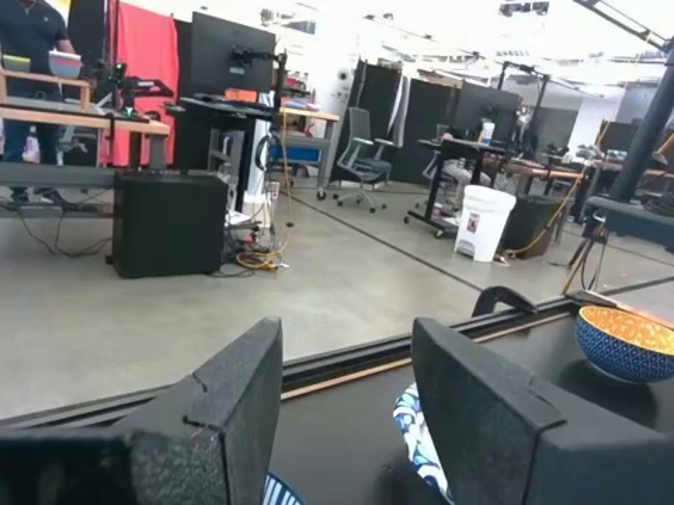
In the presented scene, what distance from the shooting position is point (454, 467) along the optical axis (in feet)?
0.275

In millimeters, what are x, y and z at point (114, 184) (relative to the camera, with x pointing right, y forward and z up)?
(-1219, 2406, 372)

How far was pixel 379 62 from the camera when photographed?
5.689 metres

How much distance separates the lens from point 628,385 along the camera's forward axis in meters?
0.551

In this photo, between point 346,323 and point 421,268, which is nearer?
point 346,323

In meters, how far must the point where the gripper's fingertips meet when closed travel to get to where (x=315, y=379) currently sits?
0.345

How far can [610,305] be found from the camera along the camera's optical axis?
781mm

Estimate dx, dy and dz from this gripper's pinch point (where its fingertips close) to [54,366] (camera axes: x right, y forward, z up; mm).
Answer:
(-1094, 1559, -421)

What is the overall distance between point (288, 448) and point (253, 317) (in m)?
2.070

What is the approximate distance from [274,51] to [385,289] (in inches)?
72.18

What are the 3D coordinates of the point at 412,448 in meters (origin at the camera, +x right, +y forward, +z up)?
(0.056, 0.342, -0.146)

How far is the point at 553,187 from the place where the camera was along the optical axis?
199.66 inches

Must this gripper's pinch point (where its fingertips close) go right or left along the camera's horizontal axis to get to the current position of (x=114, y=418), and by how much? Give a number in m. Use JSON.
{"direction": "left", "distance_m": 0.172}

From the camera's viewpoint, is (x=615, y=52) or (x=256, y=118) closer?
(x=256, y=118)

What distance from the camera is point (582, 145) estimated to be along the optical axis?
533.6 cm

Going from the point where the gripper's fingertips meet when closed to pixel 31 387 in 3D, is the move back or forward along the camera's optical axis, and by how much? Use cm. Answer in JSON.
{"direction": "forward", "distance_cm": 141.8}

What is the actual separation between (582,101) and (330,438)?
5.947 m

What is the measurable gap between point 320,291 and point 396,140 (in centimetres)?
360.2

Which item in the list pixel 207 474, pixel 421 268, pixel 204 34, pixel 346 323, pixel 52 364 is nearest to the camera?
pixel 207 474

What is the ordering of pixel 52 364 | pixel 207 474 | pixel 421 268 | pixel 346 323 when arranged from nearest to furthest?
1. pixel 207 474
2. pixel 52 364
3. pixel 346 323
4. pixel 421 268

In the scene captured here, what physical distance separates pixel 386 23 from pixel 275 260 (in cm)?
379.7

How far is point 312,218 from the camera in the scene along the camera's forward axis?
4573 mm

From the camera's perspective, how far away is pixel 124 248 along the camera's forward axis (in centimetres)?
238.7

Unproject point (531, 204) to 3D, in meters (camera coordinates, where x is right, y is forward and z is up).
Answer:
(1.768, 4.271, 0.442)

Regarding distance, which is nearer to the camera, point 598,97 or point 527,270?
point 527,270

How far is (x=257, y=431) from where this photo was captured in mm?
74

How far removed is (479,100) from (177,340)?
381.1 cm
